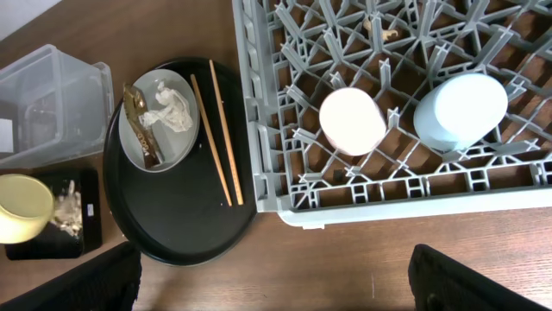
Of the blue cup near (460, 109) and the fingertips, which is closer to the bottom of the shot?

the fingertips

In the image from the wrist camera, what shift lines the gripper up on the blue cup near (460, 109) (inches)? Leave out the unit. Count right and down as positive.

[7, 0]

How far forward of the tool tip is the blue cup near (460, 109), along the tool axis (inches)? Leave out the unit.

7

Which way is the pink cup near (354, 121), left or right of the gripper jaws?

right

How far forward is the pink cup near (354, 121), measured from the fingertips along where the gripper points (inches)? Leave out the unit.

8

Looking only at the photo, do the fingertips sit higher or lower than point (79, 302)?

higher

